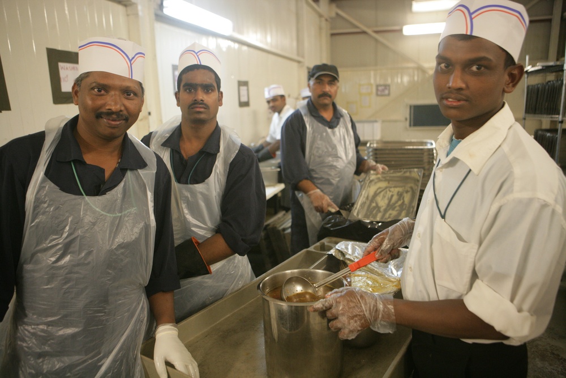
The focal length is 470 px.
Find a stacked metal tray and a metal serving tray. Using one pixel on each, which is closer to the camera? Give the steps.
Stacked metal tray: at (404, 155), depth ≈ 345.2 cm
Metal serving tray: at (388, 195), depth ≈ 276.3 cm
Comparison: 276.3 < 345.2
Answer: metal serving tray
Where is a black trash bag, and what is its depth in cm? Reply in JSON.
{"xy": [351, 228], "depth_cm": 230.0}
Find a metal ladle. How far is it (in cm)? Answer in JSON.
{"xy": [311, 288], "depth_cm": 140.8}
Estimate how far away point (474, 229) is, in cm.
113.3
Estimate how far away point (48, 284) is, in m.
1.330
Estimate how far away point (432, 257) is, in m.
1.218
